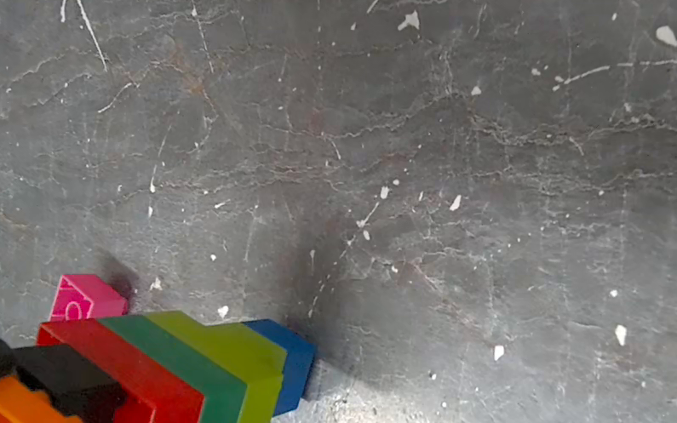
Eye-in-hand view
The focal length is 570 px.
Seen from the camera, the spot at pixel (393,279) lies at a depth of 25.6 centimetres.
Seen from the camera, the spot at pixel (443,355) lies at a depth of 23.9 centimetres.
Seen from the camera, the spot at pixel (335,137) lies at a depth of 28.1 centimetres.
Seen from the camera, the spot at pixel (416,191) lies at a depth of 25.3 centimetres.
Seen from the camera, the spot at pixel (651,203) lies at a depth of 19.1 centimetres.
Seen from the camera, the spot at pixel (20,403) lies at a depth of 17.9 centimetres.
